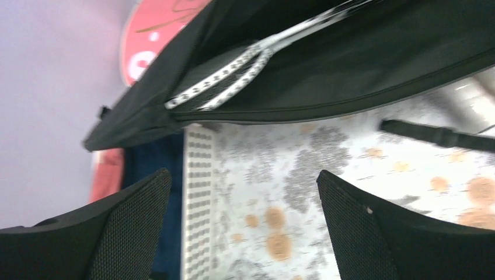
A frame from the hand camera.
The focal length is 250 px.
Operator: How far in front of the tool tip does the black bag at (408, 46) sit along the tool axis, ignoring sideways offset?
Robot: 0.143 meters
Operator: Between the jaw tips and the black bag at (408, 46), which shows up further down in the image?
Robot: The jaw tips
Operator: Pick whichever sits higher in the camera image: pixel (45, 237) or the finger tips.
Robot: The finger tips
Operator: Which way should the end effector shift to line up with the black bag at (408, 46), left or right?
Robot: Right
